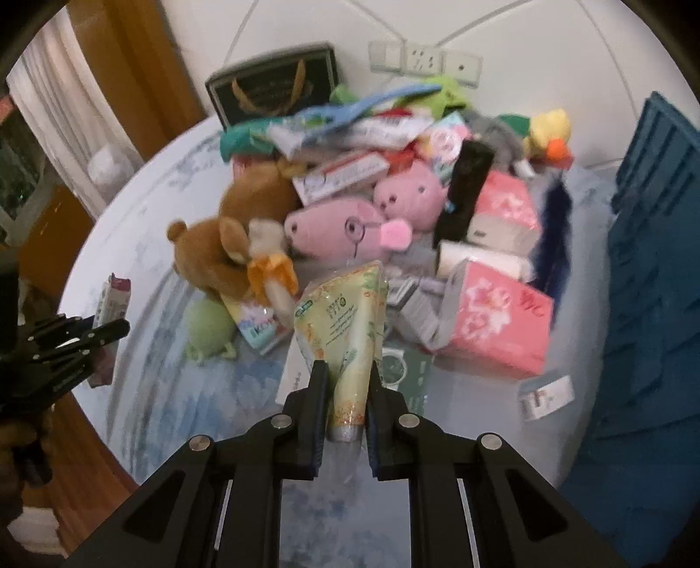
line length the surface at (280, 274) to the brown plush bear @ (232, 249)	2.5 in
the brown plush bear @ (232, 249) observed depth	9.5 in
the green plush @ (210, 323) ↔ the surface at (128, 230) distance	16.5 in
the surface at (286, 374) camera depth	9.8 in
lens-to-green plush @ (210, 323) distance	10.8 in
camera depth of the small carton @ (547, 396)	8.3 in
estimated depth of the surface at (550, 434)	8.4 in
